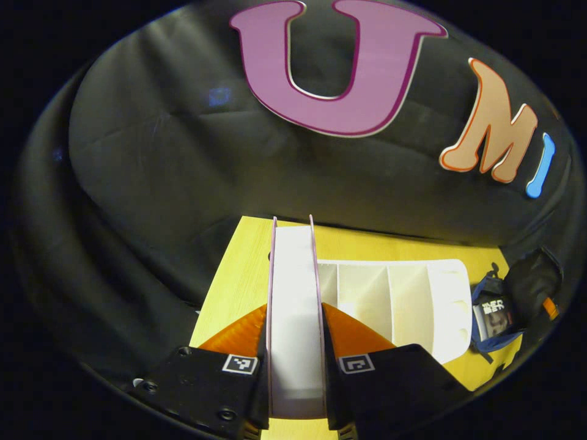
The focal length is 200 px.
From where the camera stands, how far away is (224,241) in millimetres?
548

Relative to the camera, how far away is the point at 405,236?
528mm

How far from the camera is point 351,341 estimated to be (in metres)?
0.08

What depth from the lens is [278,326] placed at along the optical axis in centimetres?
10.1

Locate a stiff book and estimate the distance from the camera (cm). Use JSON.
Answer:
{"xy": [292, 318], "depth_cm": 10.5}

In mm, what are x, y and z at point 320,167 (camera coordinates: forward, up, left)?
(355, 114, -51)

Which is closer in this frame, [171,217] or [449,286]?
[449,286]

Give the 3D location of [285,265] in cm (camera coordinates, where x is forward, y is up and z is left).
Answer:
(14.2, -3.8, 0.6)

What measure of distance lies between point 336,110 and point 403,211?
318mm

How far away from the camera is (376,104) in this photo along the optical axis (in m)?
0.19

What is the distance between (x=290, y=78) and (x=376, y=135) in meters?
0.17

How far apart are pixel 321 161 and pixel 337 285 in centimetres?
24.2

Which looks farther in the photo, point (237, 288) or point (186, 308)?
point (186, 308)

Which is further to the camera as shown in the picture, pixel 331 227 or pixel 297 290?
pixel 331 227

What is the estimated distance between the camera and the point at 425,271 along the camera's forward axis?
0.27 meters

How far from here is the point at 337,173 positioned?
0.36 m

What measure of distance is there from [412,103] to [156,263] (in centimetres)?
70.5

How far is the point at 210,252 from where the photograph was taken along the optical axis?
545mm
